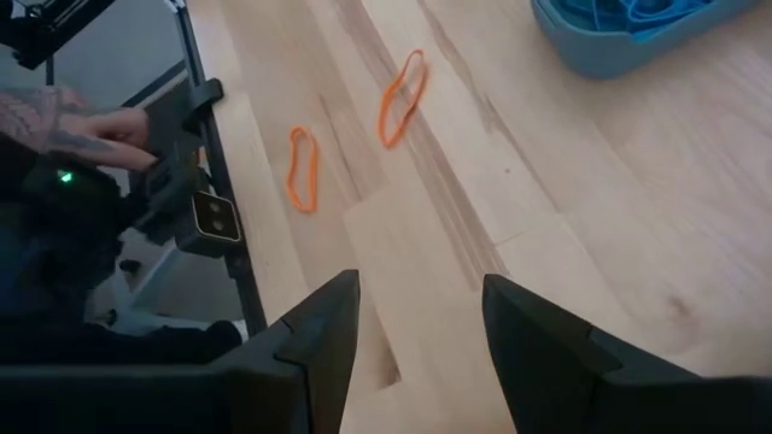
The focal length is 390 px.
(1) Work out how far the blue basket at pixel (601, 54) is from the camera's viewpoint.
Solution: I'd estimate 229 millimeters.
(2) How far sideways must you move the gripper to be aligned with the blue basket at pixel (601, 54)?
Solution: Roughly 115 millimeters right for the blue basket at pixel (601, 54).
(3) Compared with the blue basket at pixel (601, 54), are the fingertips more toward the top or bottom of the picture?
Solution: The fingertips are nearer the bottom of the picture than the blue basket at pixel (601, 54).
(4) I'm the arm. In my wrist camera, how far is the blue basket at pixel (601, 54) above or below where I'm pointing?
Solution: Roughly 66 millimeters up.
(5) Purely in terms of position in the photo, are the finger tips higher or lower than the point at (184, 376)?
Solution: The finger tips are higher in the photo.
